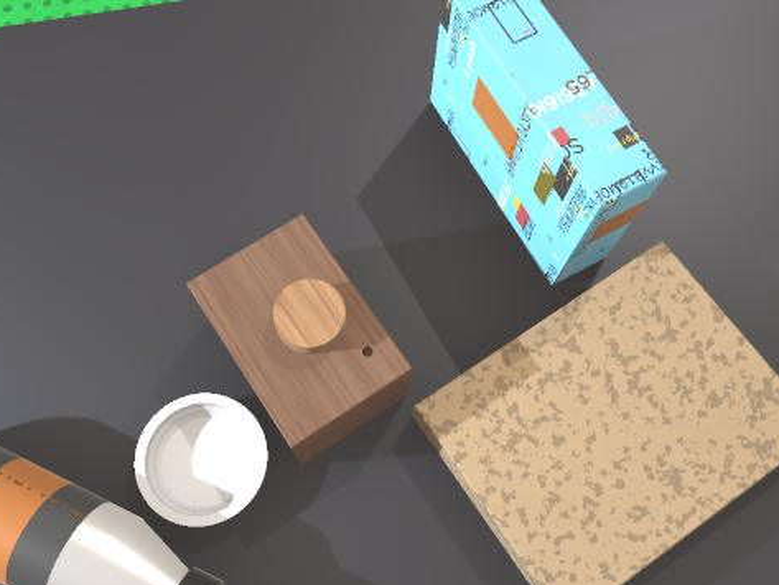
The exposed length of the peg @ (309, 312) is 10 mm.
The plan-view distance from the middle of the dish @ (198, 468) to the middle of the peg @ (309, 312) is 71 mm.
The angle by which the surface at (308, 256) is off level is 0 deg.
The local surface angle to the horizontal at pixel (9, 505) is 17 deg.
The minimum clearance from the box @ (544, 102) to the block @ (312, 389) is 88 mm.
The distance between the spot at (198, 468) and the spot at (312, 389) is 74 mm.
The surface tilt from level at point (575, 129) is 0 deg.
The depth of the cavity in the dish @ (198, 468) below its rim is 10 mm.
